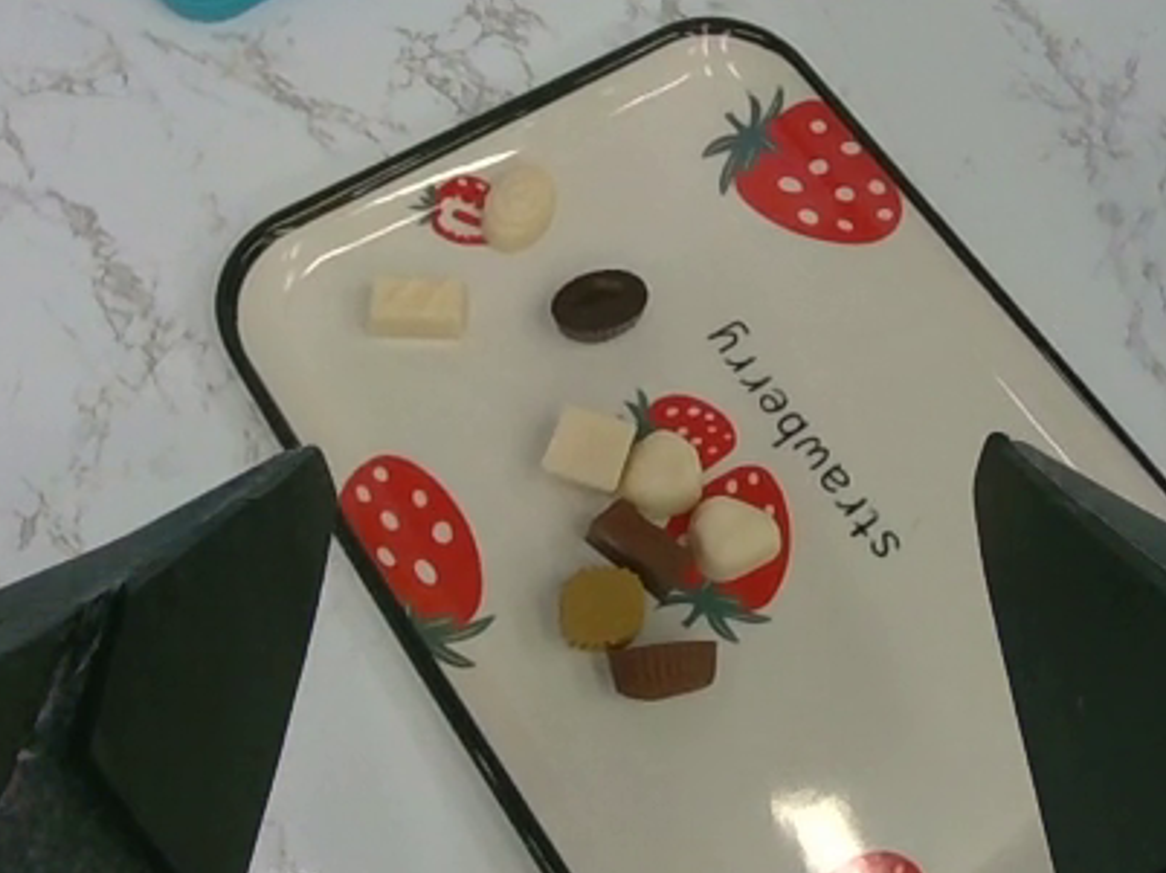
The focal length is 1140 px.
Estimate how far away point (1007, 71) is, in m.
0.530
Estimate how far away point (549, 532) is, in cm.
40.4
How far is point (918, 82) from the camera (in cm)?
51.9
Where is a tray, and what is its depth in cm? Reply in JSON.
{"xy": [801, 813], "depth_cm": 37.5}
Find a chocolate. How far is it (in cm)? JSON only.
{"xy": [596, 305], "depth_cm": 42.3}
